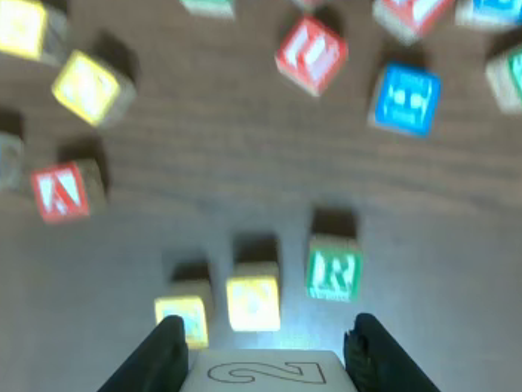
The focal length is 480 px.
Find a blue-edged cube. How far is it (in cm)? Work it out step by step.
Position in the image: (407, 97)
Edge pixels: (397, 131), (413, 69)
Apparent size = sqrt((413 - 397)^2 + (131 - 69)^2) = 64 px
True size ≈ 3.5 cm
Distance from the camera = focal length * true size / apparent size = 480 * 3.5 / 64 = 26.2 cm
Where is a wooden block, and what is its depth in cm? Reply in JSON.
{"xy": [496, 0], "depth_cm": 25.5}
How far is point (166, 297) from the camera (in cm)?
29.4
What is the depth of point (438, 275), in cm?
30.4
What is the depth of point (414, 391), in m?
0.07
